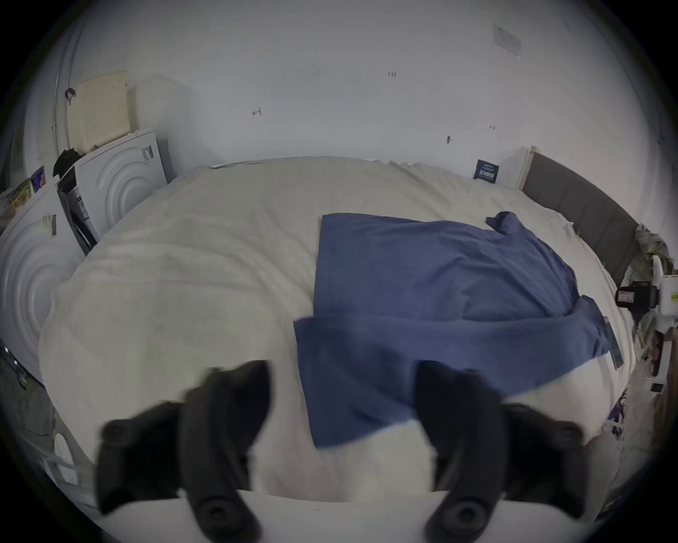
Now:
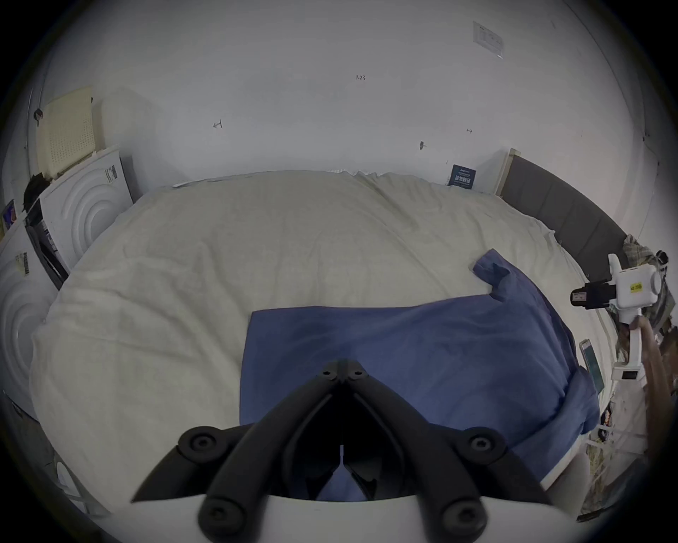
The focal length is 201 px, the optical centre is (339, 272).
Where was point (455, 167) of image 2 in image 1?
[479, 161]
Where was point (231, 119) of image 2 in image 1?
[270, 108]
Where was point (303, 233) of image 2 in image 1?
[351, 200]
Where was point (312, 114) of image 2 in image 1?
[348, 106]
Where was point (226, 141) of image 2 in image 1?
[265, 128]
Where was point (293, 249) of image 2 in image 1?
[344, 210]
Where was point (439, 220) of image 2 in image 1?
[468, 201]
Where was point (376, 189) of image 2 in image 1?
[409, 175]
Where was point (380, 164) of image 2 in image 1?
[410, 156]
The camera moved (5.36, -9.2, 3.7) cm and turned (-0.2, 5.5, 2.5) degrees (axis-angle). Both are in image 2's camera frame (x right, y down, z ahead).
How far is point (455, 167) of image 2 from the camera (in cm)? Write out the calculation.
Same point in image 1: (479, 161)
Lens distortion: too large to triangulate
Depth by eye ≈ 89.8 cm
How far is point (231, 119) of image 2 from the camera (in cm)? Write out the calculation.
Same point in image 1: (270, 108)
Lens distortion: too large to triangulate
Depth by eye ≈ 65.4 cm
